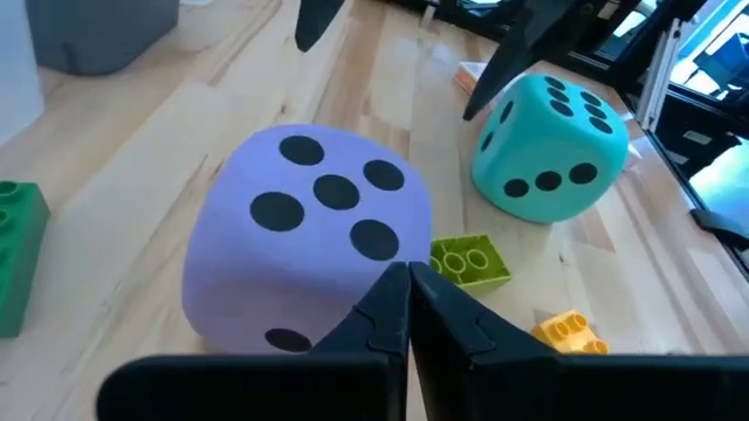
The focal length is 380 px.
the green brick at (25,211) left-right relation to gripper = left
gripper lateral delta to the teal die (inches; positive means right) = 4.0
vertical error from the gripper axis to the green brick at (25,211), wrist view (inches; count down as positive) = -0.1
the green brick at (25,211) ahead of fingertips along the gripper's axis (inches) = 2.0
